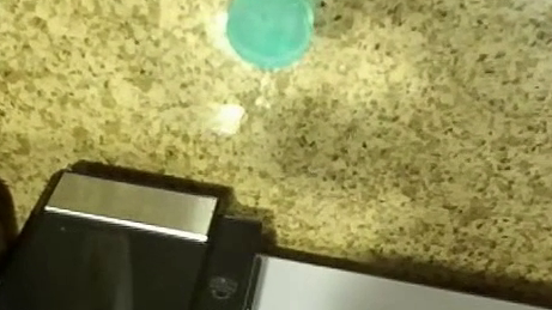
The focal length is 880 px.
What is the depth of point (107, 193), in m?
0.38
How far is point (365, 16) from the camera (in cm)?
34.5
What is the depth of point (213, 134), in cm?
39.5
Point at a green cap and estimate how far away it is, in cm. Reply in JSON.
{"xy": [270, 22], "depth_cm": 22.8}
